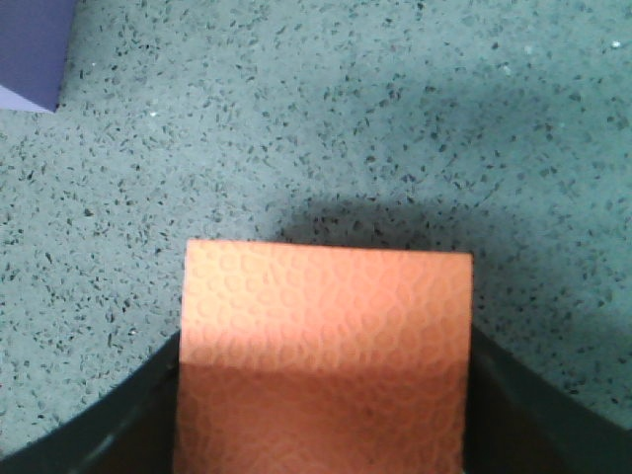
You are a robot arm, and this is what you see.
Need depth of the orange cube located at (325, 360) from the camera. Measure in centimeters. About 9.0 centimeters
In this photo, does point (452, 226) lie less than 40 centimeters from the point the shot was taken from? Yes
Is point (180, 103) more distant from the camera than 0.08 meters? Yes
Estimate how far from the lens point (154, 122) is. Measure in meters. About 0.178 meters
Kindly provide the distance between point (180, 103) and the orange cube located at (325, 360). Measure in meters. About 0.122 meters
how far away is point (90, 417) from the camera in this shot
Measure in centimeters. About 7.4 centimeters
